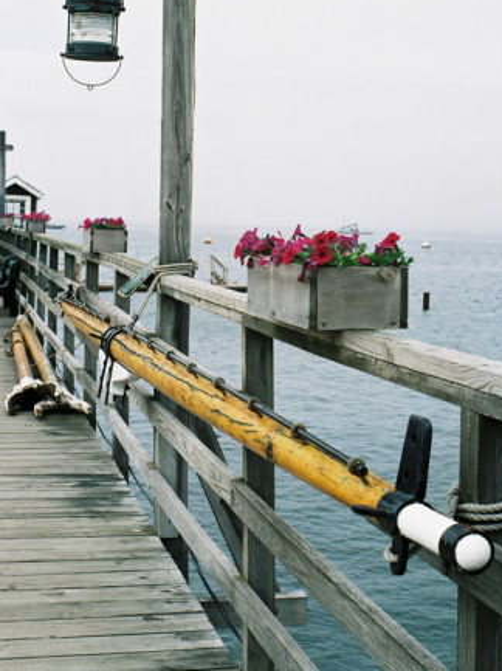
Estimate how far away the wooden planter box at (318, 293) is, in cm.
237.7
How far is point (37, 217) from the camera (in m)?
10.55
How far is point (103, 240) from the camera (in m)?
6.13
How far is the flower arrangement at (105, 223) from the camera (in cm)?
614.5
